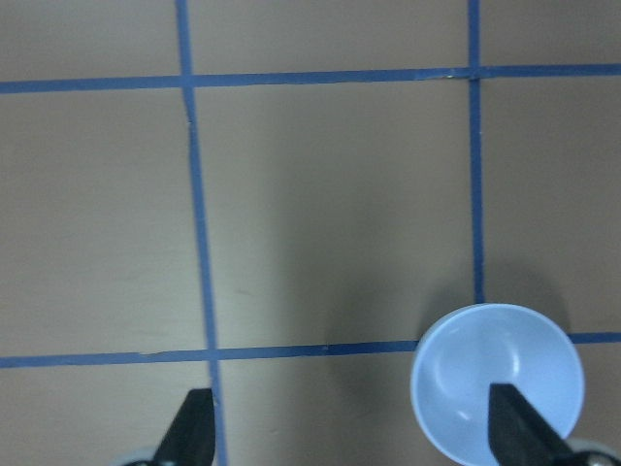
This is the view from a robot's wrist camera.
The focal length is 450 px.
<question>What depth does the camera see point [215, 128] at (m)? Number only.</question>
<answer>0.386</answer>
<question>How far into the scene is point [207, 328], counting from the camera (m)? Number only.</question>
<answer>0.409</answer>
<question>What's the 3D distance point [431, 148] to point [207, 328] (m)? Number only.</question>
<answer>0.254</answer>
<question>More than 0.62 m between the camera and point [576, 249]?</question>
<answer>No</answer>
<question>How far is point [253, 416] from where the picture was taken (m)? Number only.</question>
<answer>0.420</answer>
<question>Where along the depth axis is point [93, 44], counting from the camera (m)? Number only.</question>
<answer>0.373</answer>
<question>In this picture, how far from the camera is point [474, 169] (m)? Number only.</question>
<answer>0.392</answer>
<question>Give me the depth of point [431, 148]. Use m. Number only.</question>
<answer>0.389</answer>
